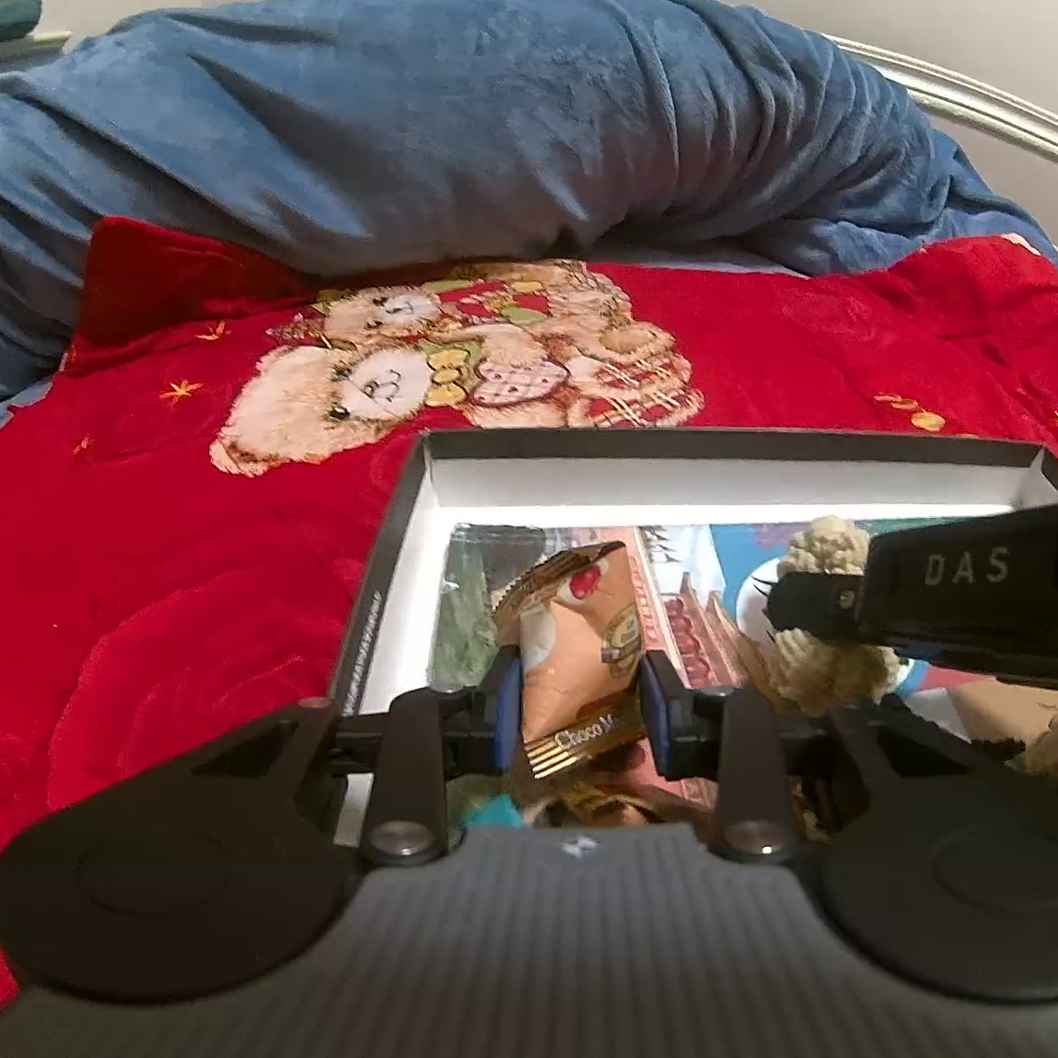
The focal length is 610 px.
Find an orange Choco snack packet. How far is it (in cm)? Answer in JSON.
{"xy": [571, 620], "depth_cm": 14.5}
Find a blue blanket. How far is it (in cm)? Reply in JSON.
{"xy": [335, 136], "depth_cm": 38.4}
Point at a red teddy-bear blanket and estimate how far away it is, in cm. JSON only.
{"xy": [148, 557], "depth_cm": 22.6}
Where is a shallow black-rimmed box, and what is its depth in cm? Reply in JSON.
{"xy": [457, 476], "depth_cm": 25.5}
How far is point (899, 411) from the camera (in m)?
0.349
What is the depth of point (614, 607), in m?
0.147
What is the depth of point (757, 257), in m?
0.649
